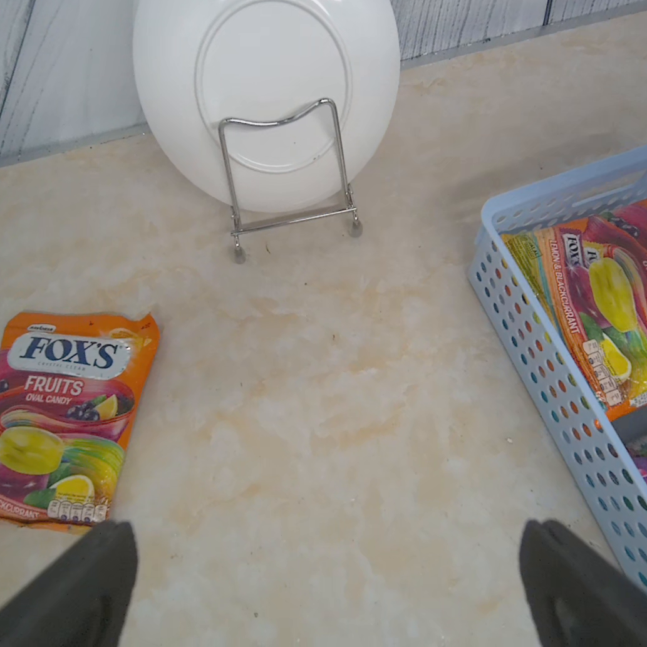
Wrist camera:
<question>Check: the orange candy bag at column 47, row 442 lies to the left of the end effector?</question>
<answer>Yes</answer>
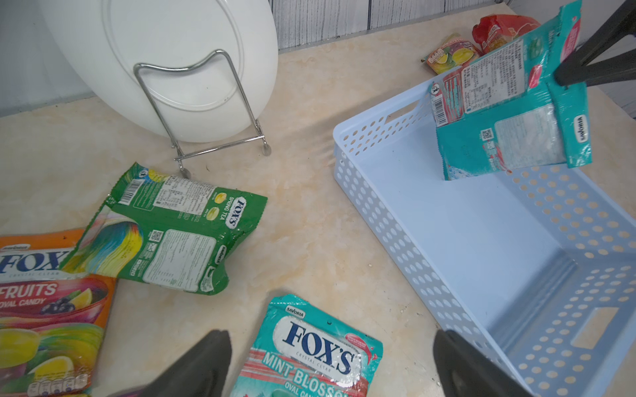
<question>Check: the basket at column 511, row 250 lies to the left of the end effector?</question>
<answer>No</answer>
